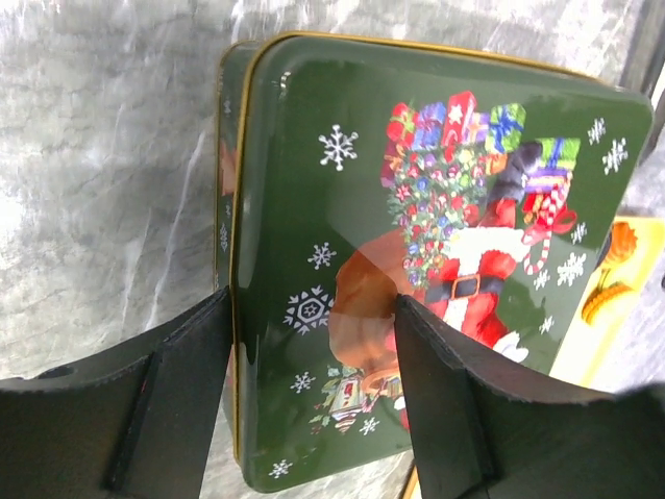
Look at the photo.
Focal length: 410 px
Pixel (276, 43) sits 107 mm from the camera.
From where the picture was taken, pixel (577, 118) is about 149 mm away.
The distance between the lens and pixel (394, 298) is 148 mm.
